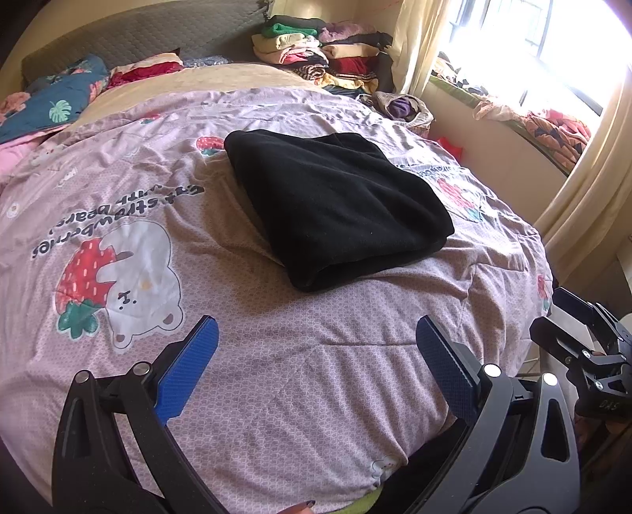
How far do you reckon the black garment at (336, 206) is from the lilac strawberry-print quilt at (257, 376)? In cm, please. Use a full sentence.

The real-world distance between the black garment at (336, 206) and the lilac strawberry-print quilt at (257, 376) is approximately 14.8 cm.

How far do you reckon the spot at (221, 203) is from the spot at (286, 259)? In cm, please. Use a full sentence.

The real-world distance between the spot at (221, 203) and the spot at (286, 259) is approximately 11.8 cm.

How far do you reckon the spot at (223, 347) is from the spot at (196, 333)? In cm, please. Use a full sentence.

The real-world distance between the spot at (223, 347) and the spot at (196, 333) is approximately 7.6 cm.

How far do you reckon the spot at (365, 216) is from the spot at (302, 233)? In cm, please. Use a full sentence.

The real-world distance between the spot at (365, 216) and the spot at (302, 233) is approximately 6.5 cm.

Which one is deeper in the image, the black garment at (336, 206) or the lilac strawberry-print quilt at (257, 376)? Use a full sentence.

Of the lilac strawberry-print quilt at (257, 376) and the black garment at (336, 206), the more remote from the camera is the black garment.

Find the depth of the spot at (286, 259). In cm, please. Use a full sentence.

The spot at (286, 259) lies at roughly 19.6 cm from the camera.

